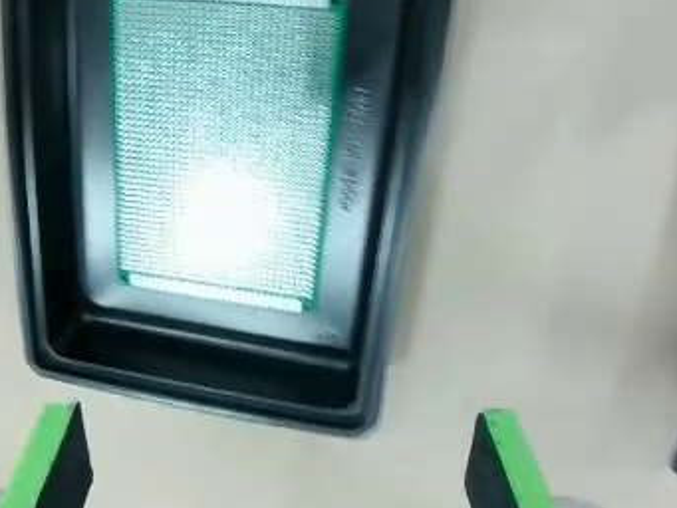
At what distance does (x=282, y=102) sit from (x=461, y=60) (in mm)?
61

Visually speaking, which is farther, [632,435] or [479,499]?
[632,435]

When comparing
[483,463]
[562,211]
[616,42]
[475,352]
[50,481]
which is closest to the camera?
[50,481]

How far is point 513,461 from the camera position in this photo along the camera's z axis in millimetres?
119

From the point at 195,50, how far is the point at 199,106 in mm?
20

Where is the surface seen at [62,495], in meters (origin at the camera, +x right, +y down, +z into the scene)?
(-0.048, 0.044, 0.115)

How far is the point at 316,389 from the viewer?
0.866 ft

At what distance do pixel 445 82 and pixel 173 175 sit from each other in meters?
0.102

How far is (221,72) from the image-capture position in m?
0.232

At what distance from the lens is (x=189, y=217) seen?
0.258 metres

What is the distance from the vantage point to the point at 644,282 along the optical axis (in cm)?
24.8

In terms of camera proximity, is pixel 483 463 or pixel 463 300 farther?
pixel 463 300

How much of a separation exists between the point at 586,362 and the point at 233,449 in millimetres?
156

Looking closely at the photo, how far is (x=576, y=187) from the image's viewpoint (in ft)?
0.773

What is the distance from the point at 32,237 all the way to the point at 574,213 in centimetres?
19.3

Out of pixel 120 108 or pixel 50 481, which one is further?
pixel 120 108

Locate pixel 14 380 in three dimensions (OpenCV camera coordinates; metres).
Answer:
(-0.152, 0.061, 0.308)

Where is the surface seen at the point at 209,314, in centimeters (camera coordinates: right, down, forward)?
(-5.0, 2.4, 27.6)

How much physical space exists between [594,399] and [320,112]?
0.158 m

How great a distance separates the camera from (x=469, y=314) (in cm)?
26.2

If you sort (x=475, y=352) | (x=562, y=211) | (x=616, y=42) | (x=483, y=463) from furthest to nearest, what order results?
(x=475, y=352) → (x=562, y=211) → (x=616, y=42) → (x=483, y=463)

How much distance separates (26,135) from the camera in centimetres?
22.0

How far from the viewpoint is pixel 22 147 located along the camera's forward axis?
221 mm
